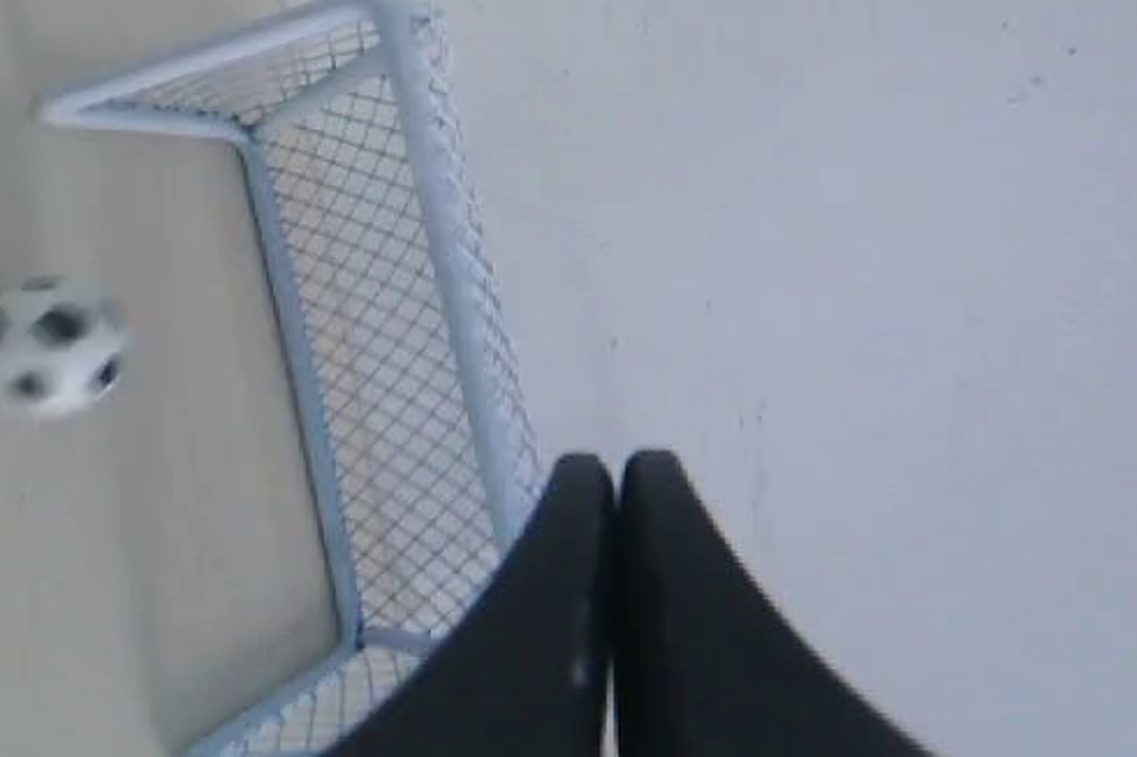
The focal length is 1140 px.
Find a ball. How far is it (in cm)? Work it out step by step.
Position in the image: (47, 341)
Edge pixels: (49, 278), (49, 417)
Size in the image = 417 - 278 = 139 px
Real size ~ 3.8 cm
Depth = focal length * real size / size in the image = 1140 * 3.8 / 139 = 31.2 cm
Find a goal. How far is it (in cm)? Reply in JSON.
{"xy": [325, 93], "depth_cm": 37.1}
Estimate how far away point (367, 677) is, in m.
0.38
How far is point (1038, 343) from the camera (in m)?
0.34
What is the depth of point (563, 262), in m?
0.41
